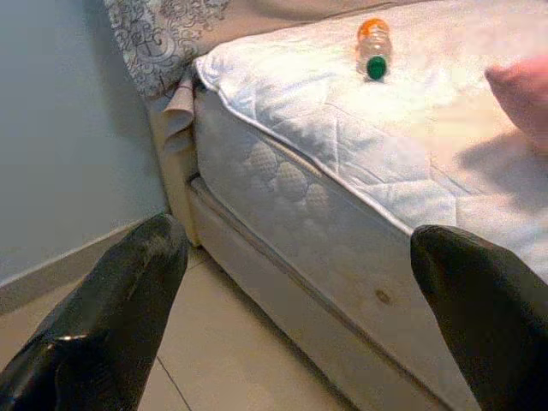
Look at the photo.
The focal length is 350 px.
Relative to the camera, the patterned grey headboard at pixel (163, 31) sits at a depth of 0.642 meters.
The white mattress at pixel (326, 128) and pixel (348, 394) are 0.546 meters apart.
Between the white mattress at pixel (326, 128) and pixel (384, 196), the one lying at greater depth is the white mattress at pixel (326, 128).
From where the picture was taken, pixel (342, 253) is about 0.507 meters away.
